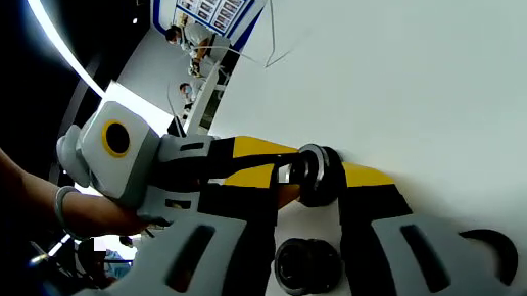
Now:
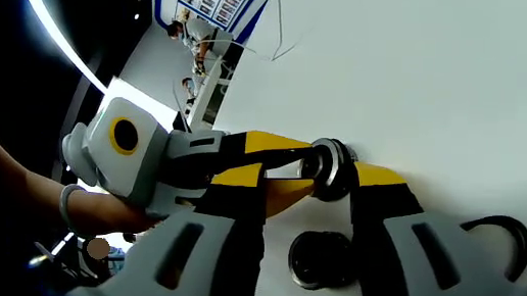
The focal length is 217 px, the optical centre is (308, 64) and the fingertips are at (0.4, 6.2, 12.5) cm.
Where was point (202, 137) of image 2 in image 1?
[193, 141]
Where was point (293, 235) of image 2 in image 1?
[279, 241]
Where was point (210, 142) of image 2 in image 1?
[200, 146]
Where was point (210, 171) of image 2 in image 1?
[201, 175]
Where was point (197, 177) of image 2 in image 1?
[186, 181]
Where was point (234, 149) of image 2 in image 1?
[222, 153]
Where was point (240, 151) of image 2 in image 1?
[228, 156]
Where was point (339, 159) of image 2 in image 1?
[325, 164]
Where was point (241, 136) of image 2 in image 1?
[229, 141]
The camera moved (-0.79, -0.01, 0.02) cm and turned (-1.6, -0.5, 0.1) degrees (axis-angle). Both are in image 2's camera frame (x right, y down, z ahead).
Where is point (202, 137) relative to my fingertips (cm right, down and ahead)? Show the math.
Match in image 1: (193, 141)
Lens distortion: too large to triangulate
Depth ≈ 15.5 cm
Right of the camera ≈ -8.6 cm
Down from the camera ≈ 6.0 cm
Offset = (right, down, depth) − fingertips = (-8.6, 6.0, 15.5) − (0.4, 6.2, 12.5) = (-9.0, -0.2, 3.0) cm
If I closed now, would that point be between the fingertips? no
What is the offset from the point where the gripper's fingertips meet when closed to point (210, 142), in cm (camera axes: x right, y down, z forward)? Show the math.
Match in image 1: (200, 146)
Lens distortion: too large to triangulate
Depth ≈ 14.9 cm
Right of the camera ≈ -7.6 cm
Down from the camera ≈ 6.1 cm
Offset = (right, down, depth) − fingertips = (-7.6, 6.1, 14.9) − (0.4, 6.2, 12.5) = (-8.0, -0.1, 2.4) cm
If I closed now, would that point be between the fingertips? no
